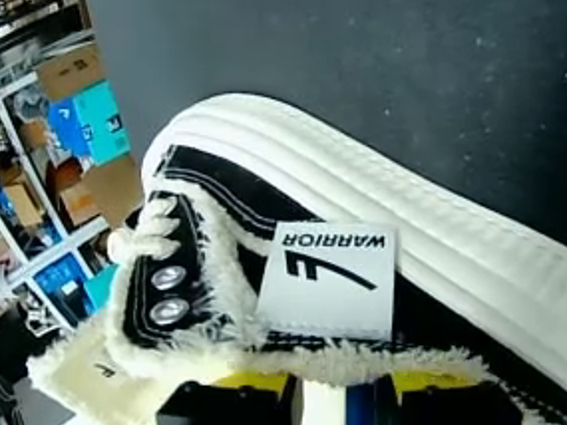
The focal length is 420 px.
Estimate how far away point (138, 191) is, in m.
1.509
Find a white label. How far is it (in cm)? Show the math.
Pixel: (327, 281)
Endpoints: (263, 277), (394, 284)
Apparent span = sqrt((394 - 263)^2 + (284 - 277)^2) = 131 px
Real span ≈ 3.4 cm
Distance = focal length * real span / apparent span = 420 * 3.4 / 131 = 10.9 cm
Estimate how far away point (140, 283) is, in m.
0.105
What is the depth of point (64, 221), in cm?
235.9
